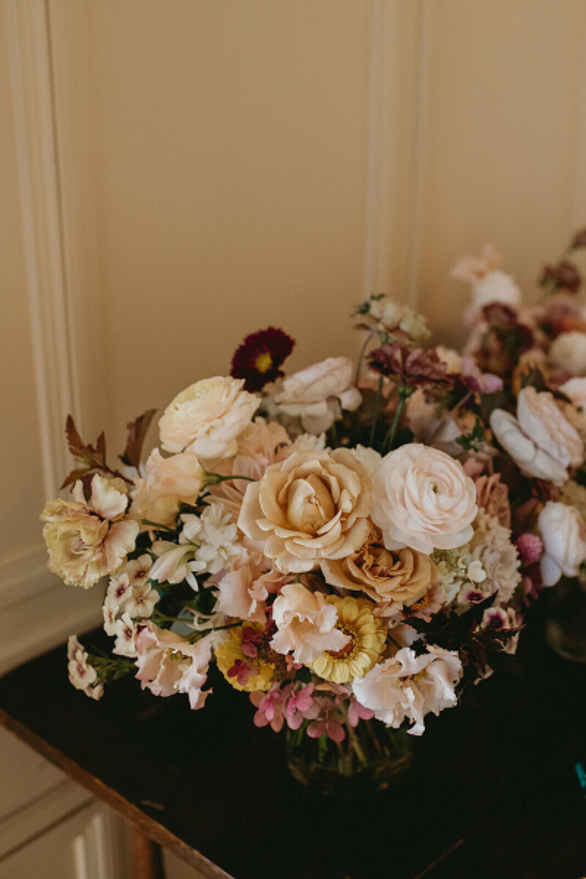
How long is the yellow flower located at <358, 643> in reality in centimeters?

6.2

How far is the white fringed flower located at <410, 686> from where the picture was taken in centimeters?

79.5

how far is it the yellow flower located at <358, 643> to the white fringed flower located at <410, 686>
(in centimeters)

4.7

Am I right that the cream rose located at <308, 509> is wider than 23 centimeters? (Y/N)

N

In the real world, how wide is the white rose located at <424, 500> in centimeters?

8.1

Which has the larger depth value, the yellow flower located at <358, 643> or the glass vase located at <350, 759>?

glass vase

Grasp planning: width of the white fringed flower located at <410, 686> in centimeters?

7.6

